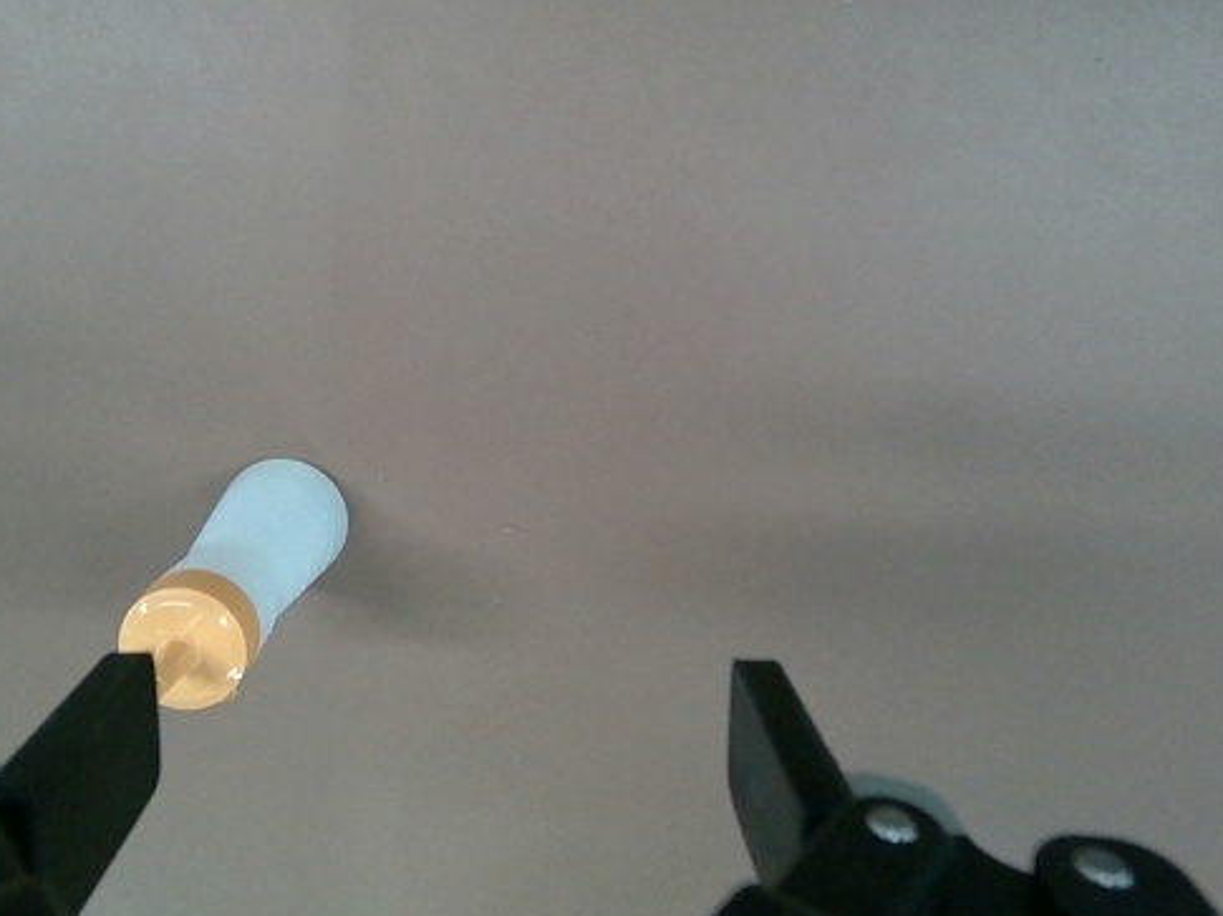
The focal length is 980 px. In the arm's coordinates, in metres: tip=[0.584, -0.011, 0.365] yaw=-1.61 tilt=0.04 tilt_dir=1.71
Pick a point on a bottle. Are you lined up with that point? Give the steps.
Bottle: pixel (202, 622)
Spot straight below the gripper: (515, 353)
Offset right in the image ≈ -0.120 m
Offset up in the image ≈ -0.083 m
Image right, in the arm's axes = (cos(yaw), sin(yaw)) = (cos(-1.61), sin(-1.61)) = (-0.039, -0.999)
Image up, in the arm's axes = (-sin(yaw), cos(yaw)) = (0.999, -0.039)
Move = offset right · image right + offset up · image up = -0.120 · (-0.039, -0.999) + (-0.083) · (0.999, -0.039) = (-0.078, 0.123) m
Target = tip + move = (0.584, -0.011) + (-0.078, 0.123) = (0.506, 0.112) m
Distance to move = √((-0.078)² + 0.123²) = 0.146 m
Lined up (within 0.02 m)? 0.146 ≥ 0.02, so no
